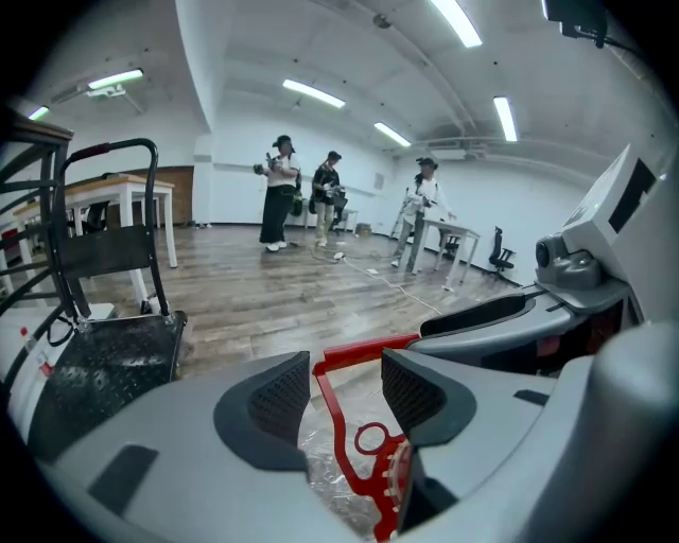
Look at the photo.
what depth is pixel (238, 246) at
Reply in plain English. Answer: The depth of pixel (238, 246) is 1.95m.
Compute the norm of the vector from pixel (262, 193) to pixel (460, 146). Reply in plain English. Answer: The Euclidean distance from pixel (262, 193) to pixel (460, 146) measures 5.11m.
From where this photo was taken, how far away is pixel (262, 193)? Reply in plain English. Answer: Pixel (262, 193) appears at a camera distance of 3.54m.
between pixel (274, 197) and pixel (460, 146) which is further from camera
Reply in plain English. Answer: Of pixel (274, 197) and pixel (460, 146), the more distant from the viewpoint is pixel (460, 146).
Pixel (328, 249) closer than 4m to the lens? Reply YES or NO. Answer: YES
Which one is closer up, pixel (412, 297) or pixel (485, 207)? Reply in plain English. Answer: Looking at pixel (412, 297) and pixel (485, 207), the camera sits closer to pixel (412, 297).
